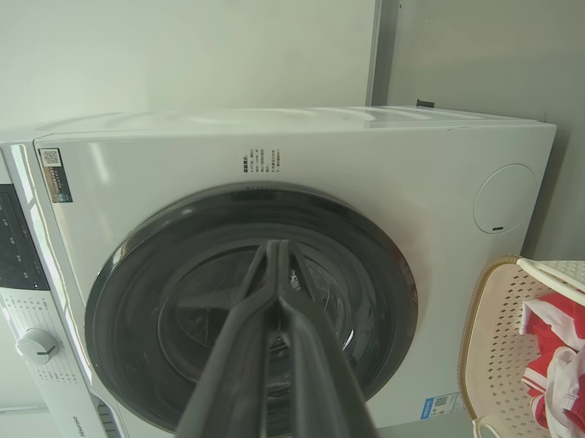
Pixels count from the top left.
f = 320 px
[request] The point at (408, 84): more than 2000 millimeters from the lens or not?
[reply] No
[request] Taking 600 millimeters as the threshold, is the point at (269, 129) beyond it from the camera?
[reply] No
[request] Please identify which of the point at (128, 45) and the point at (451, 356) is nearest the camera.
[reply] point at (451, 356)
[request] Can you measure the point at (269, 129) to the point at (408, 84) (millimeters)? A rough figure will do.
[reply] 671
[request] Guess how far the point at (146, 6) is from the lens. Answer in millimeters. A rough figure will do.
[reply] 861
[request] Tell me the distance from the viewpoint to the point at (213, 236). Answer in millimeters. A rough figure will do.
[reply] 418
